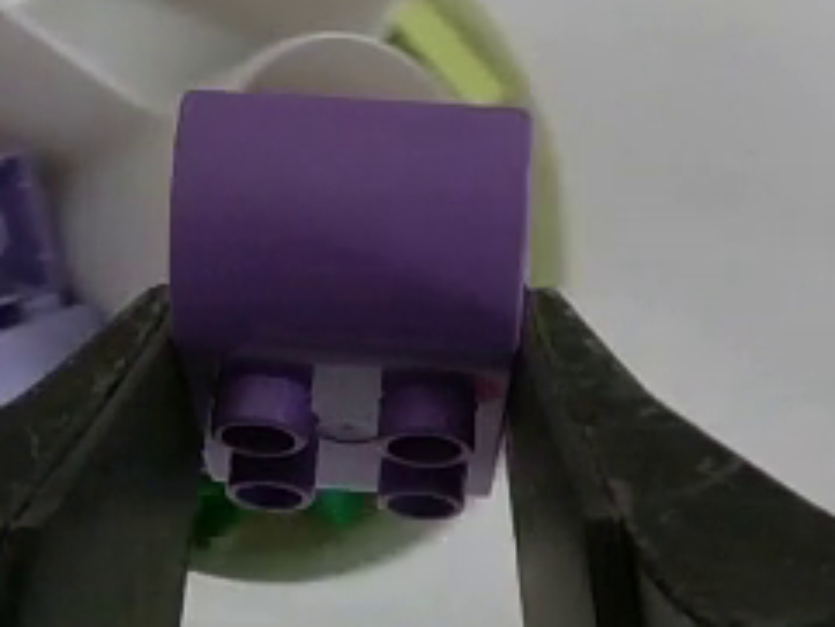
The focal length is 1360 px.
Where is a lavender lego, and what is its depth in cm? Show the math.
Pixel: (348, 233)
Edge pixels: (172, 295), (518, 316)
Size in pixels = sqrt((518 - 172)**2 + (316 - 295)**2) = 347 px
Real size ~ 3.1 cm
Depth = focal length * real size / size in pixels = 1360 * 3.1 / 347 = 12.1 cm
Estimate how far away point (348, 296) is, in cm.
12.1
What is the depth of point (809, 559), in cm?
7.4
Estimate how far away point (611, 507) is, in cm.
8.4
